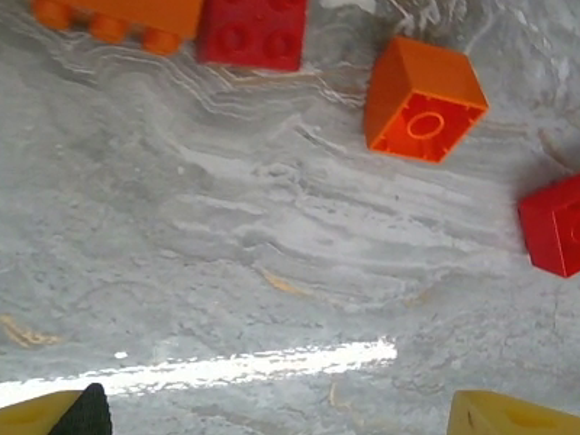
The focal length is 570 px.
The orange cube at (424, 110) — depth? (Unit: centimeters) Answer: 19.9 cm
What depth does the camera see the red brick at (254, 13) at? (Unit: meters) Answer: 0.178 m
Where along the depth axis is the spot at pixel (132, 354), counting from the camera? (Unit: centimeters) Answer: 20.6 cm
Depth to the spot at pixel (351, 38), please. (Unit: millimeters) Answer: 210 mm
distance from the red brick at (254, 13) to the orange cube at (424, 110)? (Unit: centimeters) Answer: 6.7 cm
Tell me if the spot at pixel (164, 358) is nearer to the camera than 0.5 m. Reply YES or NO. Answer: YES
